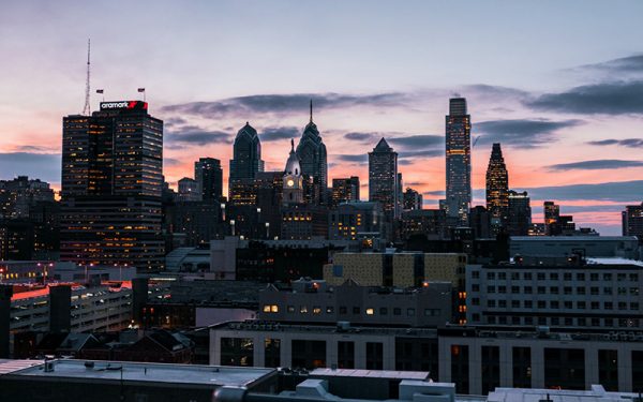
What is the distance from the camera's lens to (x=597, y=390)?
46.3 m

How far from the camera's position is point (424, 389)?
131 ft

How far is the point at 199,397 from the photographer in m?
45.5

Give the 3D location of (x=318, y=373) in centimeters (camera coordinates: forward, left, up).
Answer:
(5097, 19, -1199)

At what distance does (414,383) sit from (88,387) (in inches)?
844

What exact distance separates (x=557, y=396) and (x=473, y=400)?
8522 mm

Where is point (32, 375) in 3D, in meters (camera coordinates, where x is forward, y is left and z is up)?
(48.41, 19.06, -11.53)

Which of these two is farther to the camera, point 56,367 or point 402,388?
point 56,367

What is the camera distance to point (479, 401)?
161ft

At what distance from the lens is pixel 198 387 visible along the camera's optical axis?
4562cm

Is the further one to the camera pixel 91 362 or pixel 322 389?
pixel 91 362

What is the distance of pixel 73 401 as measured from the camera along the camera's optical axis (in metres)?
47.7

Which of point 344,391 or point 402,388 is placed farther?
point 344,391

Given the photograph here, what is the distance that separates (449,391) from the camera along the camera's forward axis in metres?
39.6

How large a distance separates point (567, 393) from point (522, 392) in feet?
8.47

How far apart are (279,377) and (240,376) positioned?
5381mm

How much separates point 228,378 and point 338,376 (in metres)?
7.46

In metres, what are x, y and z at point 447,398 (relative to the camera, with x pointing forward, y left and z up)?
(36.50, -6.27, -9.81)

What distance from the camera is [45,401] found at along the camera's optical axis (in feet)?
157

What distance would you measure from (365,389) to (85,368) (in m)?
20.3

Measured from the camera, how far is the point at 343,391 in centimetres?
4866
